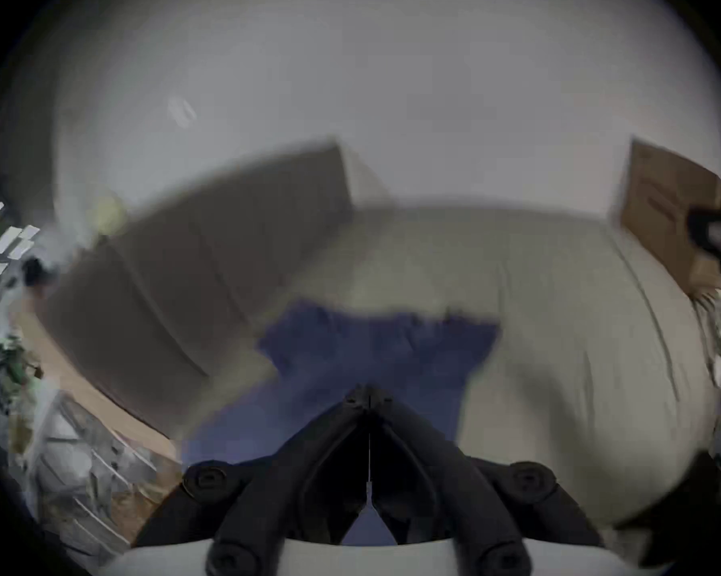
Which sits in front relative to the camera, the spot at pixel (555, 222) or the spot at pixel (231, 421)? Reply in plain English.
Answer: The spot at pixel (231, 421).
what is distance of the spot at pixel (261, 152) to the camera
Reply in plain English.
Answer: Around 1.039 m.
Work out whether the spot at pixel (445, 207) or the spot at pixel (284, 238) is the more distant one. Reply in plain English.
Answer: Probably the spot at pixel (445, 207).
